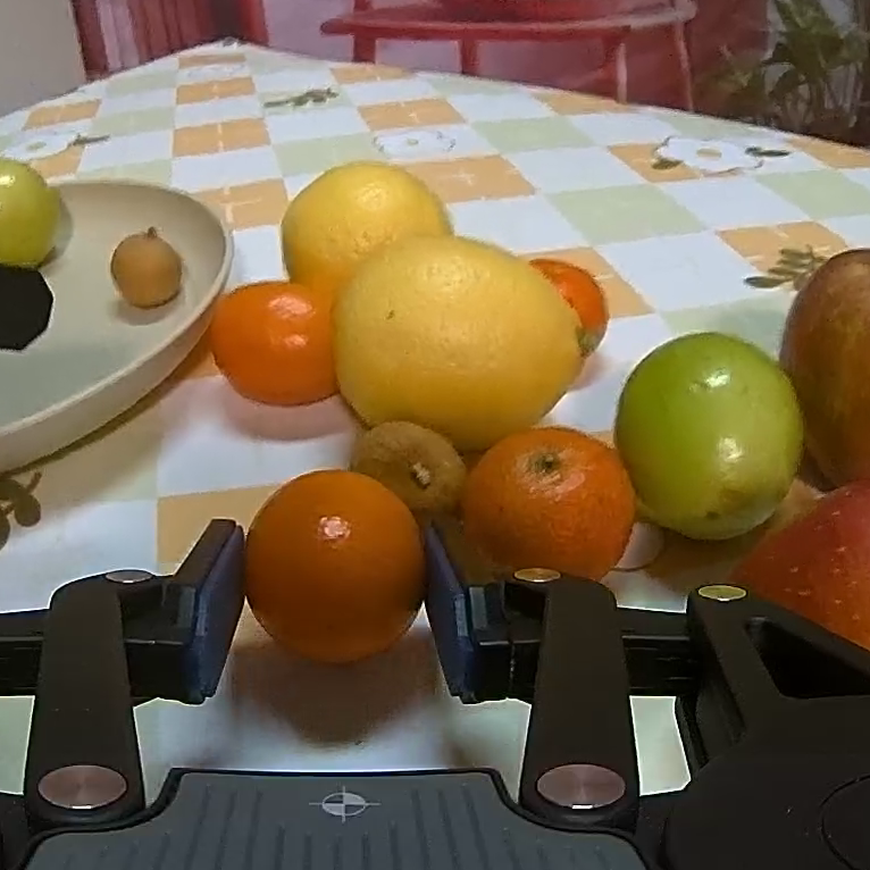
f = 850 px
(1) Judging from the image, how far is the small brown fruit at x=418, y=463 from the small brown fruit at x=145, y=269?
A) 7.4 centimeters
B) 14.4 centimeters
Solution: B
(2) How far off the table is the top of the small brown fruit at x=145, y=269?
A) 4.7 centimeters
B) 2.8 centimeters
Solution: B
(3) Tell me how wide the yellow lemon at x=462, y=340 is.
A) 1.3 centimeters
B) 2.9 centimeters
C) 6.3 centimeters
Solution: C
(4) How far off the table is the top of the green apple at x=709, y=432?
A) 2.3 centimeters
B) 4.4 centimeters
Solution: B
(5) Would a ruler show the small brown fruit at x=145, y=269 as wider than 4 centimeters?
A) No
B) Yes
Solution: A
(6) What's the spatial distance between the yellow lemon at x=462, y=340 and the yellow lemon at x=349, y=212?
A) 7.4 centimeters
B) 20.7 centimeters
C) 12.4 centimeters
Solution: A
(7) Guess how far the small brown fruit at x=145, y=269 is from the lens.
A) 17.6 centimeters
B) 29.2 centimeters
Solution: B
